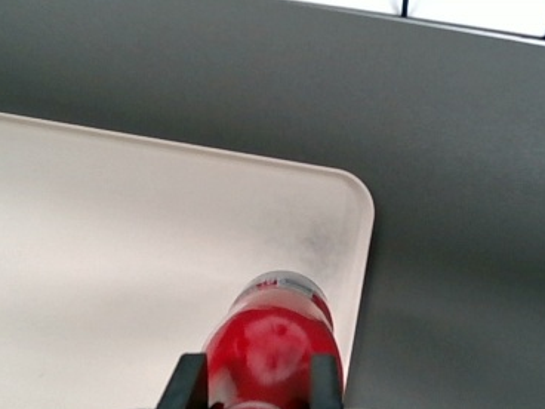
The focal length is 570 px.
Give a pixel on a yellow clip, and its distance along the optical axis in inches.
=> I don't see the yellow clip anywhere in the frame.
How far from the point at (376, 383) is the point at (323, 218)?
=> Roughly 5.3 inches.
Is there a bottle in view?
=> Yep.
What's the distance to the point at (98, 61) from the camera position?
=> The point at (98, 61) sits about 19.1 inches away.
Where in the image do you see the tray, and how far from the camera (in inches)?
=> (86, 280), 18.6 inches
